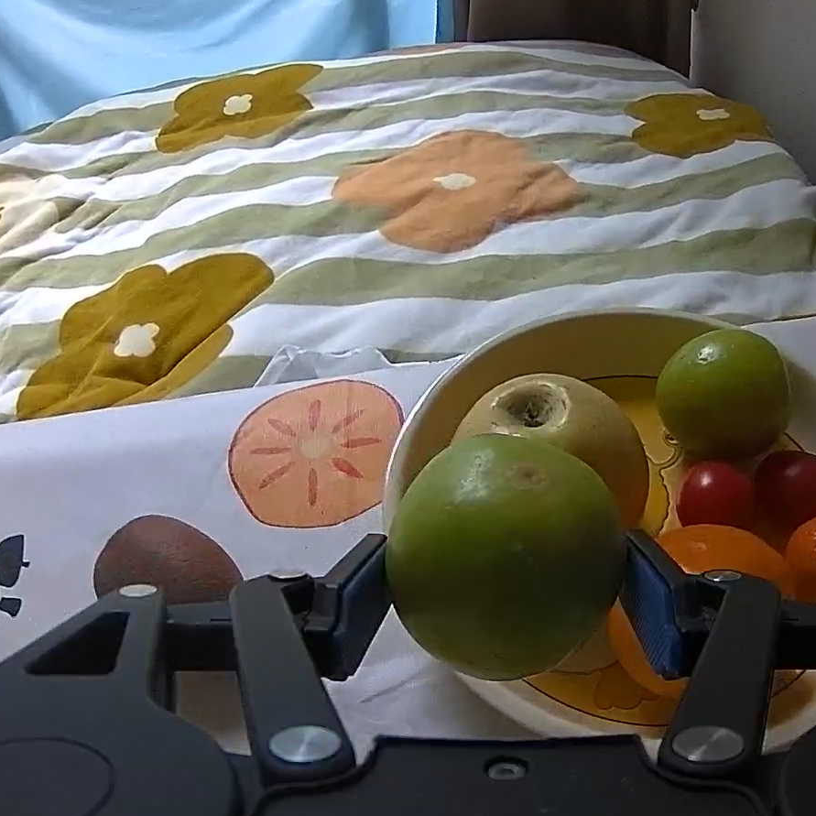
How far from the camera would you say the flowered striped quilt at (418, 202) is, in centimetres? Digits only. 76
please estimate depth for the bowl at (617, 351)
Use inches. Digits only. 12
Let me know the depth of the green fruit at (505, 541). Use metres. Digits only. 0.12
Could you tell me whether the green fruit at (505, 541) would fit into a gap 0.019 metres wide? Nope.
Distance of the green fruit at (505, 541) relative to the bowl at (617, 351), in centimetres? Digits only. 20
